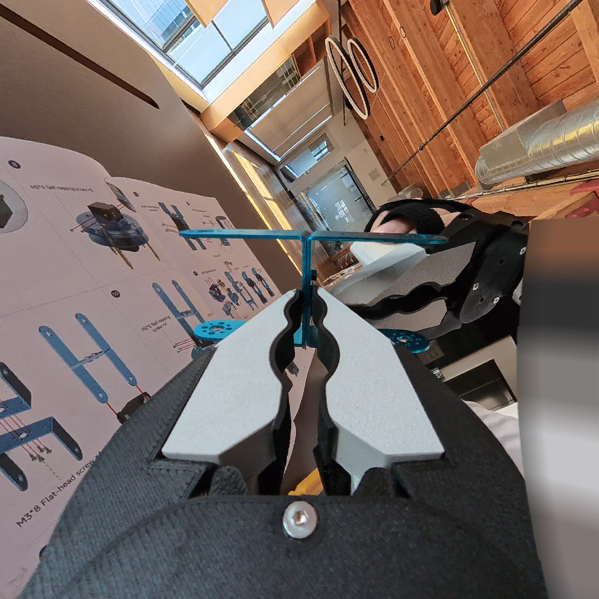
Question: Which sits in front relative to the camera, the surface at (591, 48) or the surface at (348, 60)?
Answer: surface at (591, 48)

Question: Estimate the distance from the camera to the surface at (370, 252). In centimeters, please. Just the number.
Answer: 18.1

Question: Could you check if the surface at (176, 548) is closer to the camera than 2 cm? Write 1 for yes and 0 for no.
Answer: 0

